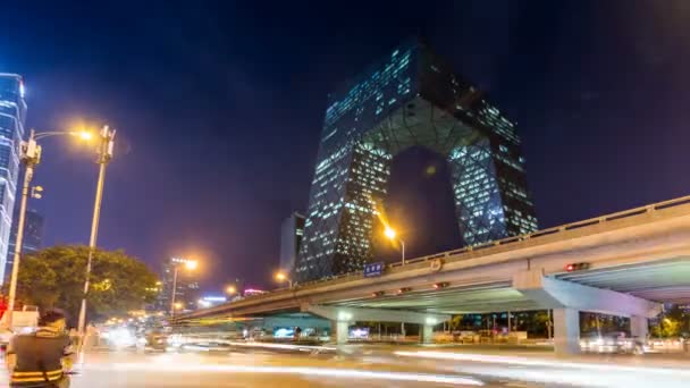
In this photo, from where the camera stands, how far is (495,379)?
18.0 meters

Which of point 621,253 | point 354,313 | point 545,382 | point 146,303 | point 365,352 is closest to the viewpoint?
point 545,382

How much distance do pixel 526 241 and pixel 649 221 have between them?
29.9ft

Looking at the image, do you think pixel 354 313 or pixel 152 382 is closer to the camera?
pixel 152 382

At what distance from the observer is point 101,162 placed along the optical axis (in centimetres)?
2075

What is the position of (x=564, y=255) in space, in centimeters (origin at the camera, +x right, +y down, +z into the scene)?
(1341, 378, 3231)

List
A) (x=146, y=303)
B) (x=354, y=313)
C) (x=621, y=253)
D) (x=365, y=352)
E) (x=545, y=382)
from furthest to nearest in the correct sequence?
(x=354, y=313), (x=146, y=303), (x=365, y=352), (x=621, y=253), (x=545, y=382)

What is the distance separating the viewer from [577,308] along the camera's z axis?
123 ft

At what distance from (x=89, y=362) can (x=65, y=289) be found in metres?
20.7

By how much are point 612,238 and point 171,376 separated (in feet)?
77.5

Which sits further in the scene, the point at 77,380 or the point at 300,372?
the point at 300,372

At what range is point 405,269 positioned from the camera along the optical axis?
47.0m

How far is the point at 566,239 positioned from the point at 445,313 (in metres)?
47.3

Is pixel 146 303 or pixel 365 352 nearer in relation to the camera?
pixel 365 352

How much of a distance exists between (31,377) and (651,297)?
54.9 metres

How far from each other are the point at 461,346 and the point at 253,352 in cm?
2768

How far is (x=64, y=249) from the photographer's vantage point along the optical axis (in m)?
41.3

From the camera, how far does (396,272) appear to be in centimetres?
4775

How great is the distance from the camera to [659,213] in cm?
2678

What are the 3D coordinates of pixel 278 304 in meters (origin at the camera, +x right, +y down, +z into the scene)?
(-9.25, 15.42, 73.75)

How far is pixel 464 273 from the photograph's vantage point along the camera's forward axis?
40.5m

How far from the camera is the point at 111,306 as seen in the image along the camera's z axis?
142 feet

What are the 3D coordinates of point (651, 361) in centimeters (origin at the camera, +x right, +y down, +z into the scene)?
(1764, 962, 3041)
